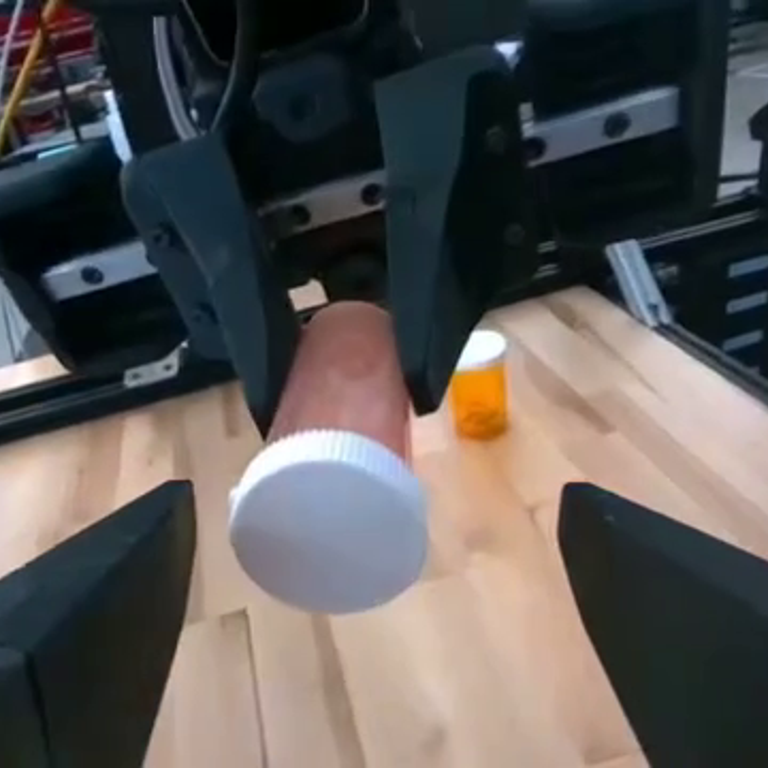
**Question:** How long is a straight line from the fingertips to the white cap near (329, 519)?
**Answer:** 0.8 inches.

